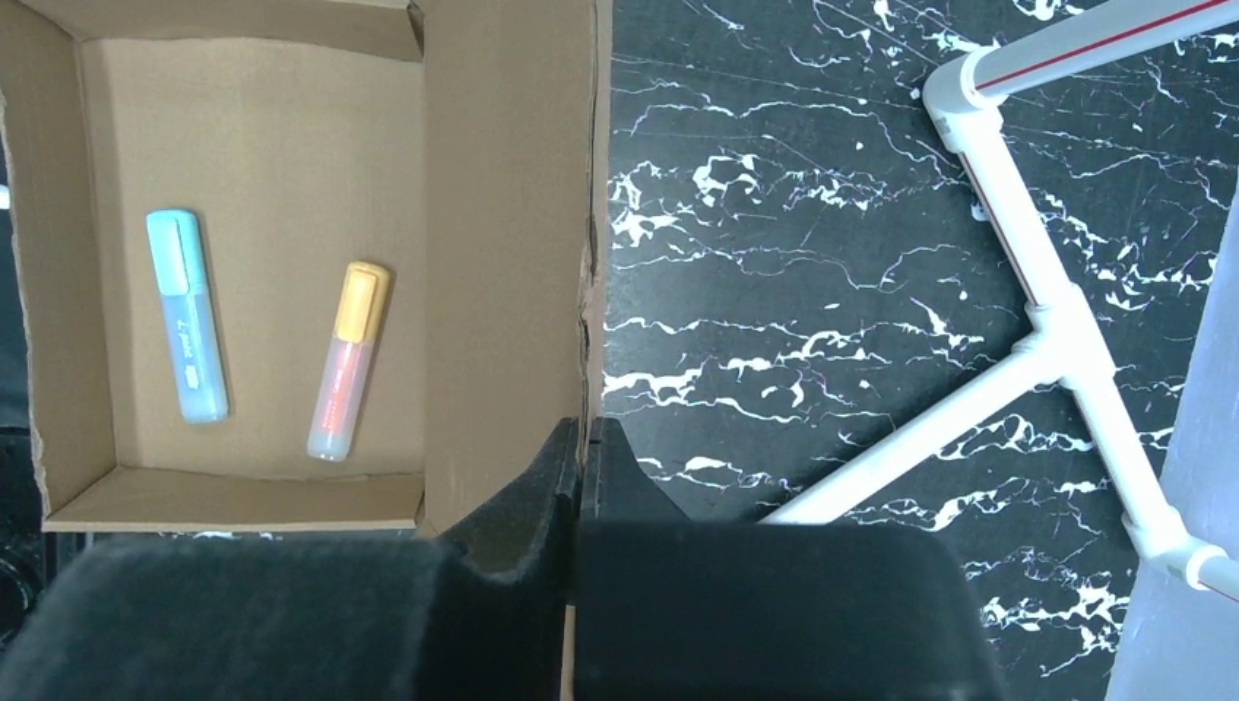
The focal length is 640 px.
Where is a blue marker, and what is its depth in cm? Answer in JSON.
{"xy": [187, 313], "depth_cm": 34.6}
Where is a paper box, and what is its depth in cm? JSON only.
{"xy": [262, 177], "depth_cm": 35.1}
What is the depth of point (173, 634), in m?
0.030
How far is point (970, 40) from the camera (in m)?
0.399
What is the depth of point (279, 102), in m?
0.345
